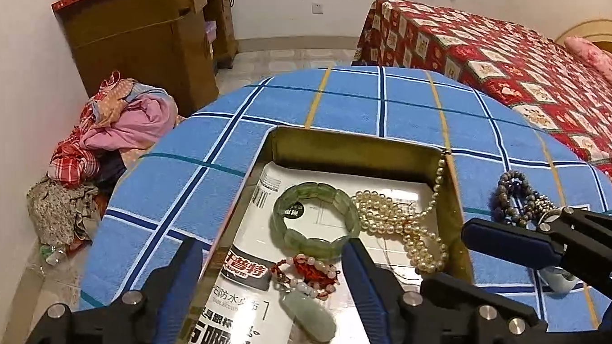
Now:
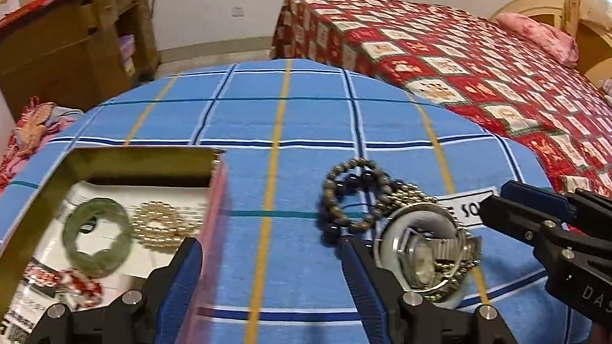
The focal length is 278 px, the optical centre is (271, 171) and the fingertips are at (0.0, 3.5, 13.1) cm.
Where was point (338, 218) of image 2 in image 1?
[512, 216]
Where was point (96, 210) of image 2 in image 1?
[302, 195]
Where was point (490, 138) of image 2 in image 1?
[585, 165]
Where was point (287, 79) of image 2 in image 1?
[435, 91]
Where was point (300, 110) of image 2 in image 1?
[457, 122]
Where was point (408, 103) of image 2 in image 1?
[528, 127]
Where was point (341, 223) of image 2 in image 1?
[514, 220]
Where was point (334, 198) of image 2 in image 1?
[507, 199]
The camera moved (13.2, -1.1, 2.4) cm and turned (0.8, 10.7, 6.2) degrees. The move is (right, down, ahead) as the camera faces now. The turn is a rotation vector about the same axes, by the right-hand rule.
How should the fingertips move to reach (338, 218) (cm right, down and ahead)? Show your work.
Match in image 1: (512, 216)
Lens distortion: too large to triangulate
Depth ≈ 18.0 cm
Right of the camera ≈ 4.5 cm
Down from the camera ≈ 3.1 cm
Offset = (right, down, depth) - fingertips = (4.5, 3.1, 18.0) - (0.0, 3.5, 13.1) = (4.5, -0.4, 4.9) cm
Is that point where the fingertips would close? no
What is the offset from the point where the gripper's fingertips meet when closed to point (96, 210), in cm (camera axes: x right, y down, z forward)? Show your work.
Match in image 1: (302, 195)
Lens distortion: too large to triangulate
Depth ≈ 19.2 cm
Right of the camera ≈ -14.3 cm
Down from the camera ≈ 3.1 cm
Offset = (right, down, depth) - fingertips = (-14.3, 3.1, 19.2) - (0.0, 3.5, 13.1) = (-14.3, -0.4, 6.1) cm
Is that point where the fingertips would close? no
